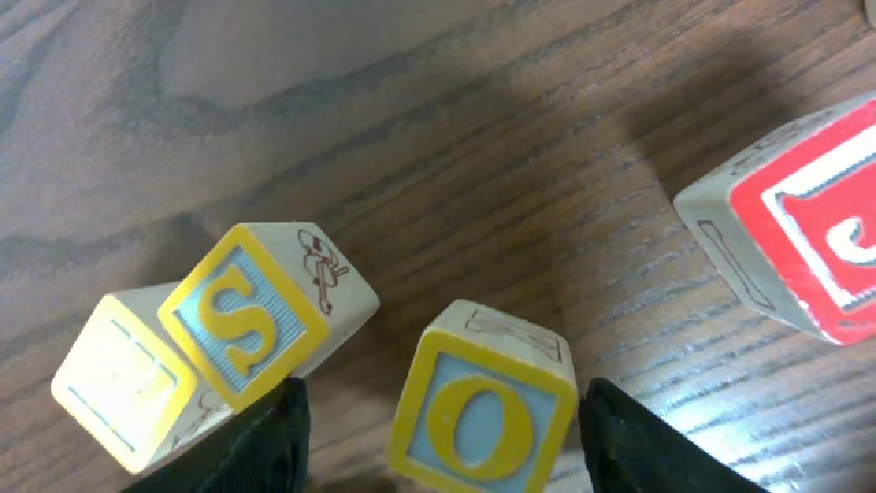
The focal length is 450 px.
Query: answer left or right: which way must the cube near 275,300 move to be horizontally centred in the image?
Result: Right
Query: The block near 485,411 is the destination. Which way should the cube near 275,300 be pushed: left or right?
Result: Right
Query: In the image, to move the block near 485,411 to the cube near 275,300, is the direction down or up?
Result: Up
